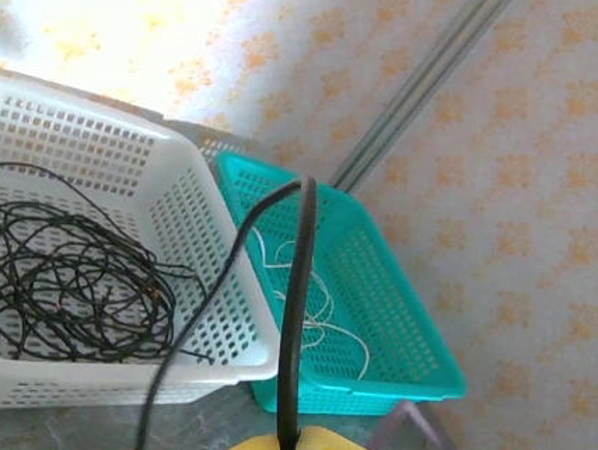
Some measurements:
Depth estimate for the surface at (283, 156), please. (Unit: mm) 856 mm
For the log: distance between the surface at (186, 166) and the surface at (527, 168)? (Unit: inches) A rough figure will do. 18 in
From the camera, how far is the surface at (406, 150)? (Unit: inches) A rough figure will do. 35 in
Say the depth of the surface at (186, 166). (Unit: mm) 647 mm
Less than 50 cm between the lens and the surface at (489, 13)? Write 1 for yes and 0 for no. 0
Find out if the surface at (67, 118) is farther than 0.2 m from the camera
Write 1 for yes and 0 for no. 1
